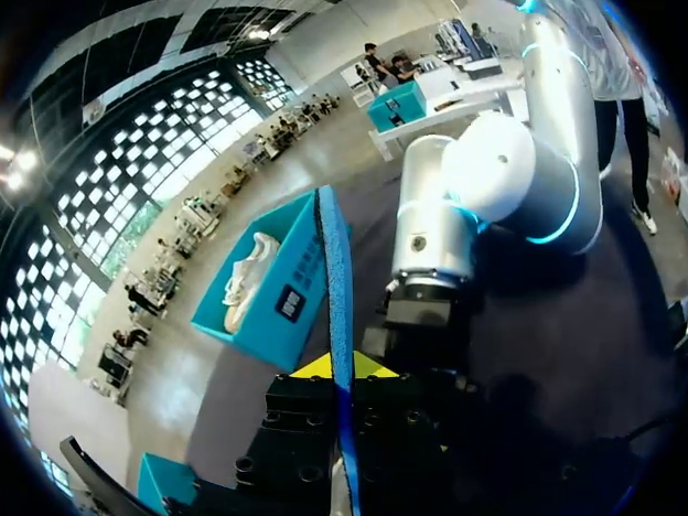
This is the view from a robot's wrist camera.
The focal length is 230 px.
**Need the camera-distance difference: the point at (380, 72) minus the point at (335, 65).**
-2.74 m.

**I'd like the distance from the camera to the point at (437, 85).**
2.62 m.

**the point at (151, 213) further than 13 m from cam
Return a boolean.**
False

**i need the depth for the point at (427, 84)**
2.66 m.

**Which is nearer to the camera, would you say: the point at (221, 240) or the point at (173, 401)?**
The point at (173, 401).

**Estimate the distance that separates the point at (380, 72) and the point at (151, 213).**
7.45 m.

